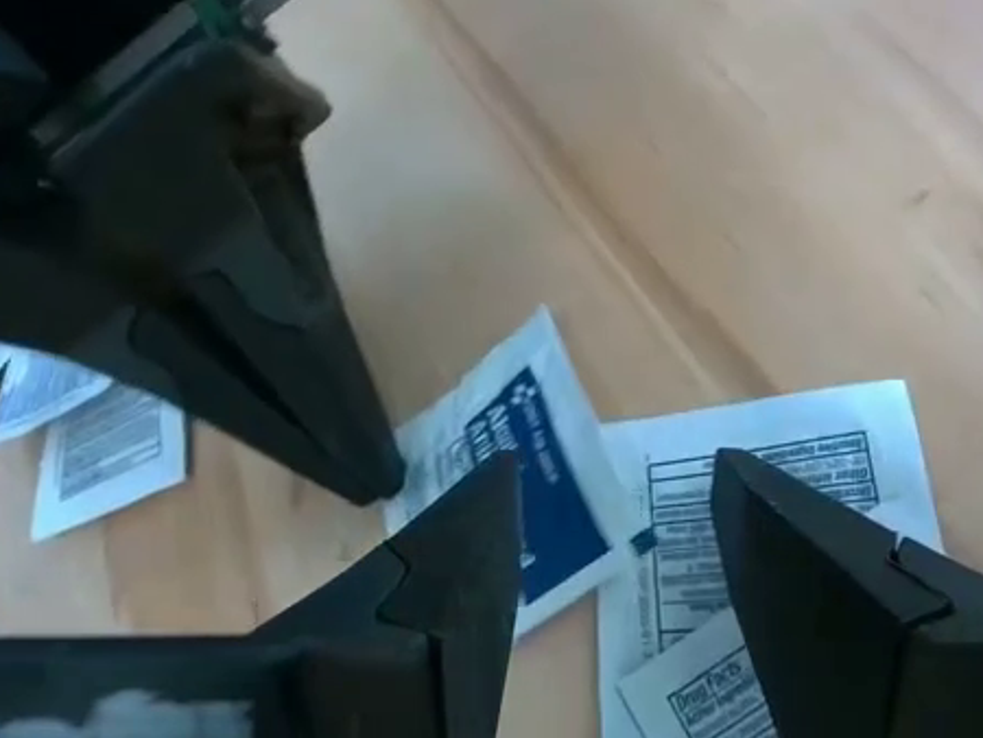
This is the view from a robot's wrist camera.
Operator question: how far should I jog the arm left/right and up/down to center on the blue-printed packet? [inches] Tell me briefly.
0.8 inches left and 0.1 inches up in the gripper frame.
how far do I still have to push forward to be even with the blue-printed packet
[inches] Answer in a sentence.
I'd say 1.0 inches.
